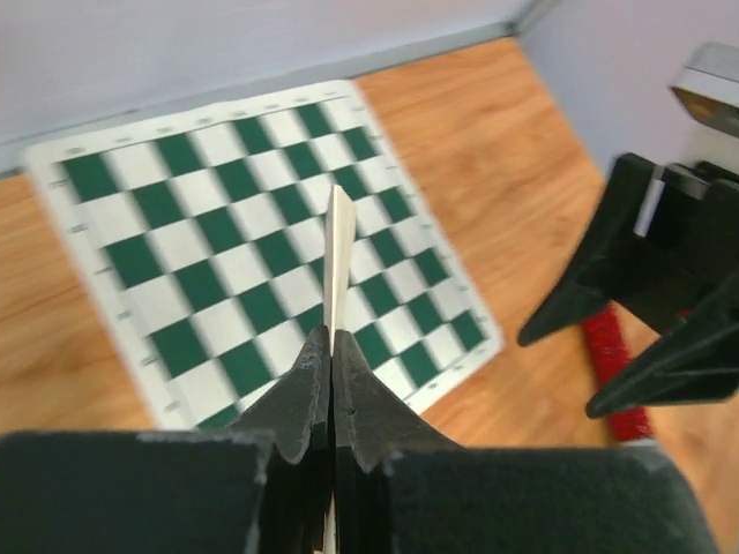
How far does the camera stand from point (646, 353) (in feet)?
0.844

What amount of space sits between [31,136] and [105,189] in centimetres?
6.7

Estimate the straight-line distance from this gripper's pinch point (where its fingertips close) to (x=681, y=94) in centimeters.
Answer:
21.1

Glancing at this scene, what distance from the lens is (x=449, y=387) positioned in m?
0.480

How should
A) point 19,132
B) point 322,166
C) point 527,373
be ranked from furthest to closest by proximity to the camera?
point 527,373, point 322,166, point 19,132

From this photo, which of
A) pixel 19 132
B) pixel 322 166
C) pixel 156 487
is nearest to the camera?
pixel 156 487

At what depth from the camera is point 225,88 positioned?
459 mm

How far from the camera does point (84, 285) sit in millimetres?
343

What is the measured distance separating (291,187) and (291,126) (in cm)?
6.9

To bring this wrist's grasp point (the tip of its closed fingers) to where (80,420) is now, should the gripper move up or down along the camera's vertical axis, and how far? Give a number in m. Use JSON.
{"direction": "down", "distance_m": 0.076}

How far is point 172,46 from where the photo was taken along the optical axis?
374mm

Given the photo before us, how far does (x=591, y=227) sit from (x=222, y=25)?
12.26 inches

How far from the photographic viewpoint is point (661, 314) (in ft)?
0.995

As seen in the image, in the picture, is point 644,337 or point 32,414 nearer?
point 32,414

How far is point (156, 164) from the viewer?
40.1 cm

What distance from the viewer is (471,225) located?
57.2 cm

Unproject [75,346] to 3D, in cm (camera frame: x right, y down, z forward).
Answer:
(-20.2, 4.8, 32.8)

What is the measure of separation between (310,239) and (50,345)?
0.733 ft

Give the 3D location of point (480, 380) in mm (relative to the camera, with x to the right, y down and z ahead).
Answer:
(110, 103, 503)

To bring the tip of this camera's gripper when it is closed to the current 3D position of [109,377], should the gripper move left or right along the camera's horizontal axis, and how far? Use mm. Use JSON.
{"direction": "left", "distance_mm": 169}

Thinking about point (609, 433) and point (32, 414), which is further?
point (609, 433)

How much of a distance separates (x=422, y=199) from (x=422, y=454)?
0.522 metres

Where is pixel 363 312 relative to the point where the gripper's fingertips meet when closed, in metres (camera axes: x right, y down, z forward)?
(0.005, 0.013, 0.308)

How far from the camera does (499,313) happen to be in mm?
549

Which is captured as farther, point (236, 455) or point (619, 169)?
point (619, 169)

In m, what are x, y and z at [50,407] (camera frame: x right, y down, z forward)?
(-0.208, 0.085, 0.308)

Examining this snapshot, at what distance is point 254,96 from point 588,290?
0.347 m
